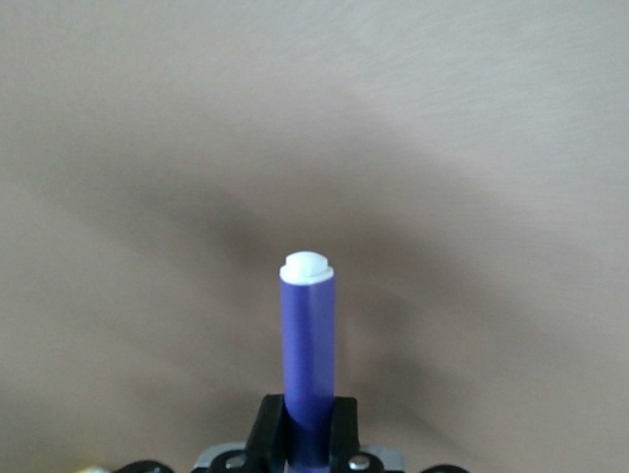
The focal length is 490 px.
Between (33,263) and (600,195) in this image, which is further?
(33,263)

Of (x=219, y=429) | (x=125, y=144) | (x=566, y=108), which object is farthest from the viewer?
(x=219, y=429)

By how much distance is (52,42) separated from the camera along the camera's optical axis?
0.162 meters

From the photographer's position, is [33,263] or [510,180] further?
[33,263]

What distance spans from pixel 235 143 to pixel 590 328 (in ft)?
0.440

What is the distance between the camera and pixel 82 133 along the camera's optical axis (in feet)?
0.550

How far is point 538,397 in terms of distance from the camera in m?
0.169

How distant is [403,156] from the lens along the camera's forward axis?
6.13 inches

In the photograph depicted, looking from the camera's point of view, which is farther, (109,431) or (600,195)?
(109,431)

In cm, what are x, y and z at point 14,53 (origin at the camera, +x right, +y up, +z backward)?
(-9.8, 6.0, -16.4)

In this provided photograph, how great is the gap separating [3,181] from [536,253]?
184mm

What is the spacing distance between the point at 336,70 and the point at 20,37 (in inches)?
4.06

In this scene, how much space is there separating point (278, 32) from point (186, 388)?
0.427 feet

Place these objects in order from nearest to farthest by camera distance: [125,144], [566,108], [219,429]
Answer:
[566,108], [125,144], [219,429]

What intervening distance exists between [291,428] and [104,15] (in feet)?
0.467

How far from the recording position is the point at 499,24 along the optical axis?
0.471ft

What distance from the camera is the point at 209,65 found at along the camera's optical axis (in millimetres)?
157

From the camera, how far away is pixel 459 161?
0.505 feet

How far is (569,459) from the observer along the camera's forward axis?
17.3 cm

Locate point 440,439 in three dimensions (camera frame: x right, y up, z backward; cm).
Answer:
(4.6, -7.5, -17.7)

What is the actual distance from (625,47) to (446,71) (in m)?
0.053

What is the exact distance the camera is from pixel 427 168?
0.156m

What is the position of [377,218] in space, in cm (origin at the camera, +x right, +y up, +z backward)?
(2.1, 0.6, -16.1)
